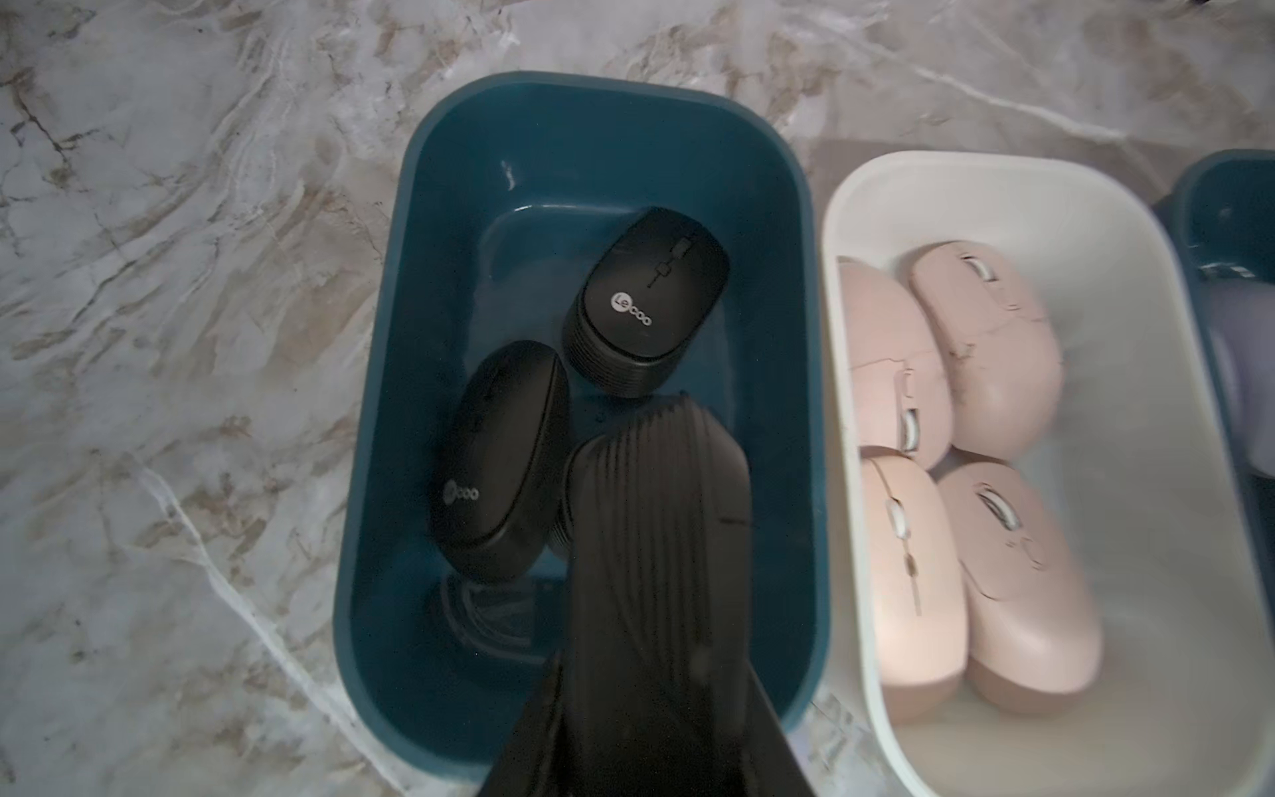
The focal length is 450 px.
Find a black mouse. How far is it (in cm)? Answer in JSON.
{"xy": [648, 294], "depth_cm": 20.6}
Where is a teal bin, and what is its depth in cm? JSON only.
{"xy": [538, 161], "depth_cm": 21.0}
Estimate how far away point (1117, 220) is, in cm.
20.3
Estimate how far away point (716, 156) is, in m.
0.201
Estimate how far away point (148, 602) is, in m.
0.195
